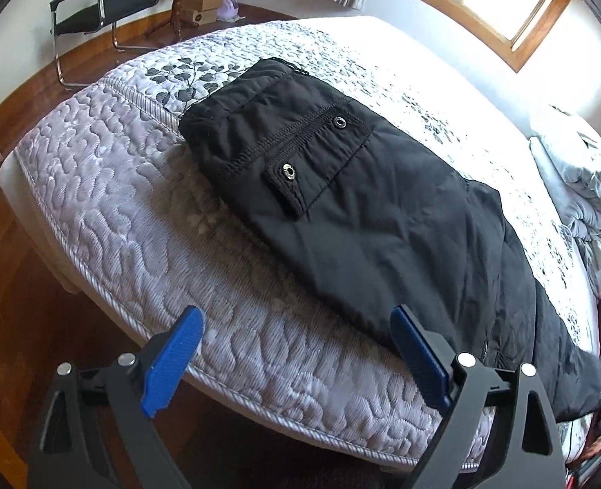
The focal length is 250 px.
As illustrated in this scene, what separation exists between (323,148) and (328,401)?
21.1 centimetres

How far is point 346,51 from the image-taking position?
0.525 m

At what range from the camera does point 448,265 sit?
0.208m

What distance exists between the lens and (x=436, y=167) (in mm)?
252

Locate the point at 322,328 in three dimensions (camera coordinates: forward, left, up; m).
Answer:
(0.191, -0.018, -0.067)

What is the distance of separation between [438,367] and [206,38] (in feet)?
1.966

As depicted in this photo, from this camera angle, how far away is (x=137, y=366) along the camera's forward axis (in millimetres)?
63

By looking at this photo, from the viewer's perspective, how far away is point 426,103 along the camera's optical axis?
523 millimetres

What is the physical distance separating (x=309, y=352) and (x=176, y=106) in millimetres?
292

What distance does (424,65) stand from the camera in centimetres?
73.5

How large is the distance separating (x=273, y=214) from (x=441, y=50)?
2.210 metres

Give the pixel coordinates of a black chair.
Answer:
(103, 5)

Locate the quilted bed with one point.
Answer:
(111, 202)

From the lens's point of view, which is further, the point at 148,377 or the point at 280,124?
the point at 280,124

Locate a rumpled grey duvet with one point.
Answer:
(581, 194)

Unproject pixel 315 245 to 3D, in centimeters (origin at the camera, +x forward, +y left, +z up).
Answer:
(17.5, -1.1, -0.1)

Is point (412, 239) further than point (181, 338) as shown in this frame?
Yes

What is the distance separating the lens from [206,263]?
184 millimetres

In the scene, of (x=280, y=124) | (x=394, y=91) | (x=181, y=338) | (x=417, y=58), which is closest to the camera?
(x=181, y=338)

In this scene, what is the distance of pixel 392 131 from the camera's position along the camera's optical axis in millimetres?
246
